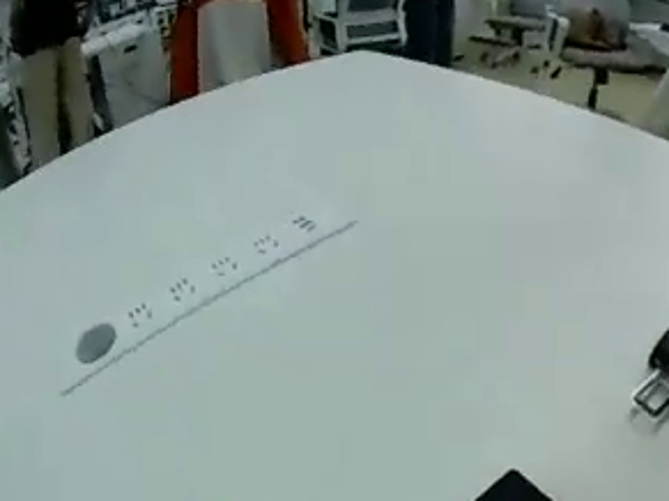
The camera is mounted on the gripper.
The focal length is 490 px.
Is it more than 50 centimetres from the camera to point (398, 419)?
nope
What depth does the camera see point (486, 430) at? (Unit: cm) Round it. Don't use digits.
twenty-four centimetres
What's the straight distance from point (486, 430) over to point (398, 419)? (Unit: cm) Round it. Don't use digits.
five centimetres
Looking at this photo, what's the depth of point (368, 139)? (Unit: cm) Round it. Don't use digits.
fifty-nine centimetres
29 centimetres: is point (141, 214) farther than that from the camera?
yep
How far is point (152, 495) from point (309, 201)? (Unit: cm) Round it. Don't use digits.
thirty-one centimetres
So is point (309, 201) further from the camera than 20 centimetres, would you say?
yep
